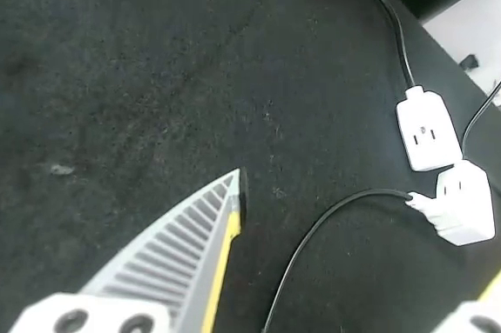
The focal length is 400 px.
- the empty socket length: 0.059 metres
